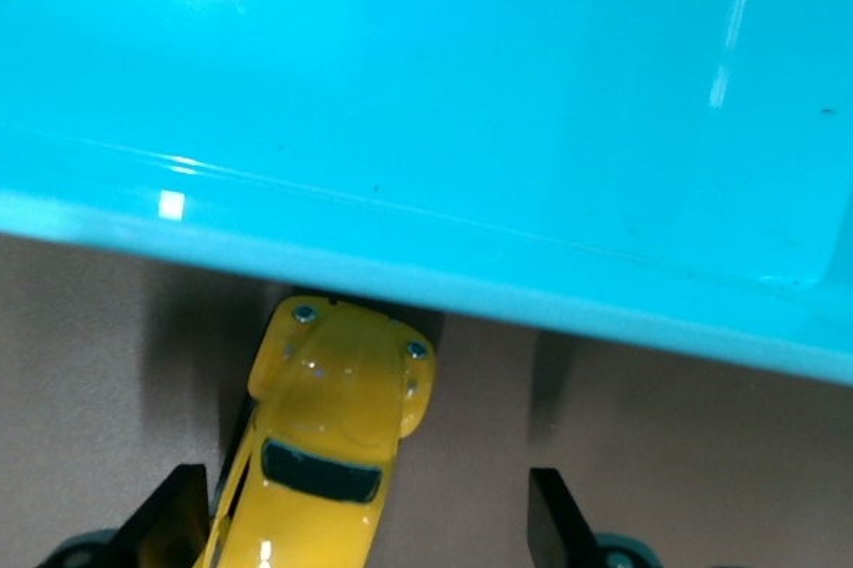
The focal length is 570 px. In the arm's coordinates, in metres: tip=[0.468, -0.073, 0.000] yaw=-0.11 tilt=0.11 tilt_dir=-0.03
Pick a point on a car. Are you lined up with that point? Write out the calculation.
Car: at (321, 479)
Spot straight below the gripper: (373, 482)
Offset right in the image ≈ -0.014 m
Offset up in the image ≈ 0.011 m
Image right, in the arm's axes = (cos(yaw), sin(yaw)) = (cos(-0.11), sin(-0.11)) = (0.994, -0.110)
Image up, in the arm's axes = (-sin(yaw), cos(yaw)) = (0.110, 0.994)
Move = offset right × image right + offset up × image up = -0.014 × (0.994, -0.110) + 0.011 × (0.110, 0.994) = (-0.013, 0.012) m
New position = tip + move = (0.468, -0.073) + (-0.013, 0.012) = (0.455, -0.061) m
Length of the move = √((-0.013)² + 0.012²) = 0.018 m
Lined up (within 0.02 m)? 0.018 < 0.02, so yes
